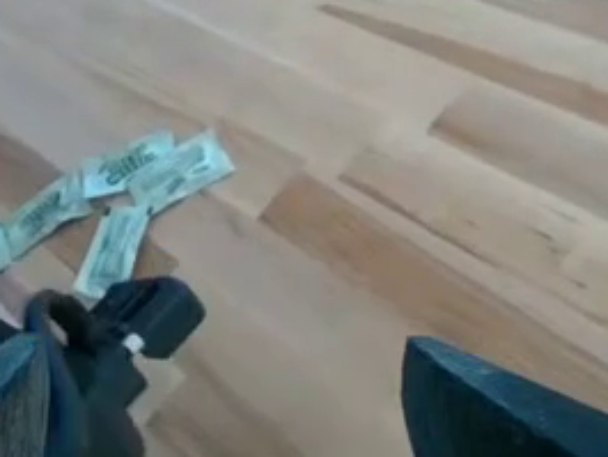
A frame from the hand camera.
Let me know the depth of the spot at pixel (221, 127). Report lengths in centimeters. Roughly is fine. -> 46 cm or so.
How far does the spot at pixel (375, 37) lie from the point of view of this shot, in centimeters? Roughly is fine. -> I'd estimate 46 cm.
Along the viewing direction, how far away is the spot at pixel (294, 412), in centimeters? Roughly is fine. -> 36 cm or so.
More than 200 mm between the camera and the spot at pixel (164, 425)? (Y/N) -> Y
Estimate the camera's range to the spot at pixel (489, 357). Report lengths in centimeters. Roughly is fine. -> It's about 35 cm away.
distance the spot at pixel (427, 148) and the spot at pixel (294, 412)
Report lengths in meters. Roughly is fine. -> roughly 0.16 m
